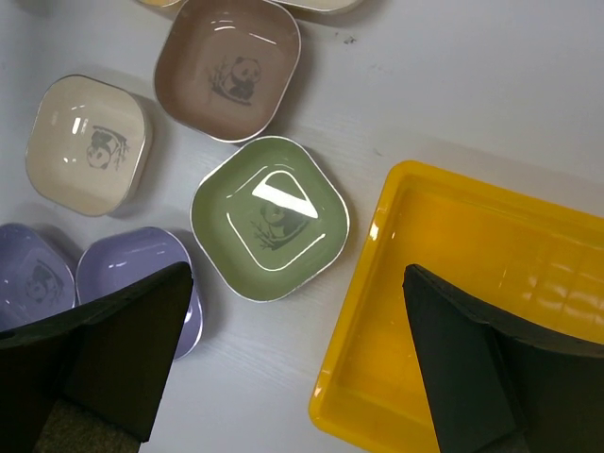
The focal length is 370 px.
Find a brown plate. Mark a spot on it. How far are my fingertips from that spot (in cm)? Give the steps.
Where the fingertips would meet: at (295, 271), depth ≈ 14.9 cm
Brown plate: at (227, 61), depth ≈ 40.1 cm
Ahead = object depth - fingertip depth = 40.1 - 14.9 = 25.2 cm
Right of the fingertips ≈ -8.4 cm
Down from the fingertips ≈ -19.6 cm
Distance = sqrt(ahead^2 + right^2 + down^2) = sqrt(25.2^2 + (-8.4)^2 + (-19.6)^2) = 33.0 cm
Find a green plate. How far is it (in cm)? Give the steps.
Pixel: (271, 222)
Opposite edges: (224, 162), (312, 276)
Size in the image = sqrt((312 - 224)^2 + (276 - 162)^2) = 144 px
Real size ≈ 14.3 cm
Distance = focal length * real size / size in the image = 370 * 14.3 / 144 = 36.7 cm
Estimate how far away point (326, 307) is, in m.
0.382
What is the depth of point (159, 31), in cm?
41.9
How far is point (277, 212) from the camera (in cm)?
39.1
